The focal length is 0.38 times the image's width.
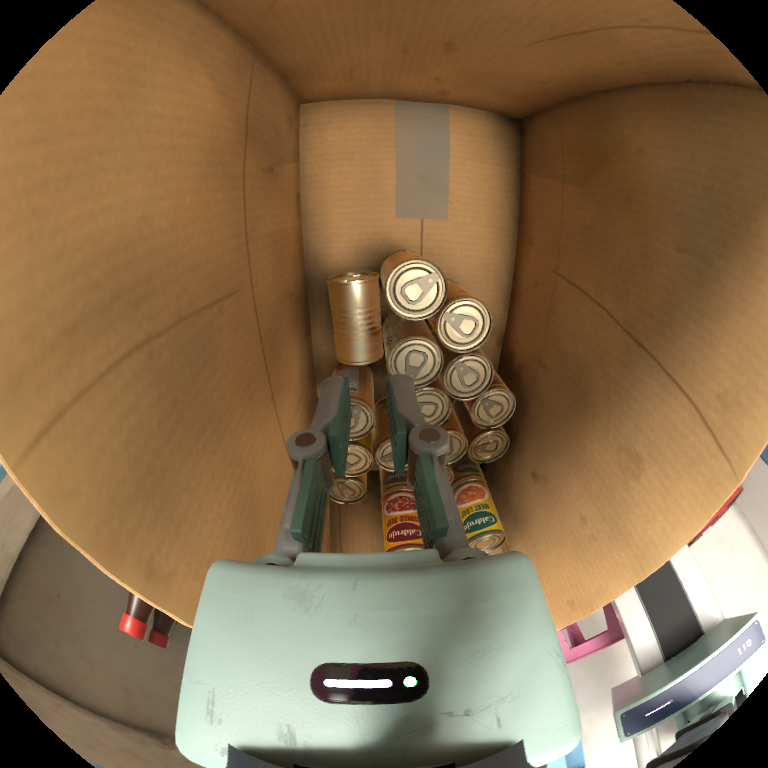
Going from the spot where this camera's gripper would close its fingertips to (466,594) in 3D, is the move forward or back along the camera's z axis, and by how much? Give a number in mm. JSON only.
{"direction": "back", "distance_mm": 93}

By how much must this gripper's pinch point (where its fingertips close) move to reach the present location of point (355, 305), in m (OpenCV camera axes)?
(-0.020, -0.088, 0.130)

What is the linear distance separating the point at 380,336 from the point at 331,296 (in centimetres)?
6.6

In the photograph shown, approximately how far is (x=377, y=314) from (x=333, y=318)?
45 mm

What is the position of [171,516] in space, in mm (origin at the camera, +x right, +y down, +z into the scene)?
(-89, 55, 89)

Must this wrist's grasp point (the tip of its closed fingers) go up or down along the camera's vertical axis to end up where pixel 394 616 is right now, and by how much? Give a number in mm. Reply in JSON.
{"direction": "down", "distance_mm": 27}

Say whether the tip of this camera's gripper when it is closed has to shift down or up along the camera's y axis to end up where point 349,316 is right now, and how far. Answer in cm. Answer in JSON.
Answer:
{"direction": "up", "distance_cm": 7.9}

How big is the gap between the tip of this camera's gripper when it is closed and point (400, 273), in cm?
13.5

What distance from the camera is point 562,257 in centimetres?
21.1

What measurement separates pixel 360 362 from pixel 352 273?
0.321 feet

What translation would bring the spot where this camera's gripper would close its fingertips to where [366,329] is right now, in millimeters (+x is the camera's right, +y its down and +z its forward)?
(-10, -67, 145)

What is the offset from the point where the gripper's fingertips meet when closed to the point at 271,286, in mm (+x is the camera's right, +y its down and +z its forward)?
(-77, -87, 63)

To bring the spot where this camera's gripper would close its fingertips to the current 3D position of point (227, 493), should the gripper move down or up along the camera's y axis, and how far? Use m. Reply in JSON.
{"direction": "down", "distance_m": 0.046}

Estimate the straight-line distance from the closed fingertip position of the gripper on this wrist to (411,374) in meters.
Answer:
0.137

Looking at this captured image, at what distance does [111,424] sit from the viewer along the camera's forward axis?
66 millimetres

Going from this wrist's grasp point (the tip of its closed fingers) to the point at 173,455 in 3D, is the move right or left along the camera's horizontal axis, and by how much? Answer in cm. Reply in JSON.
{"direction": "left", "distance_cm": 8.1}

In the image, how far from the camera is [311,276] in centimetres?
29.6

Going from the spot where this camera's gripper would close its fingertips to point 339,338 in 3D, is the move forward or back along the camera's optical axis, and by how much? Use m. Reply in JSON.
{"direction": "forward", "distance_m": 0.155}

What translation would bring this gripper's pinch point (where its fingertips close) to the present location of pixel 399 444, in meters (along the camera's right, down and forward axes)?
(0.013, 0.009, -0.027)

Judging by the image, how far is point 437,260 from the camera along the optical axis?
294 mm
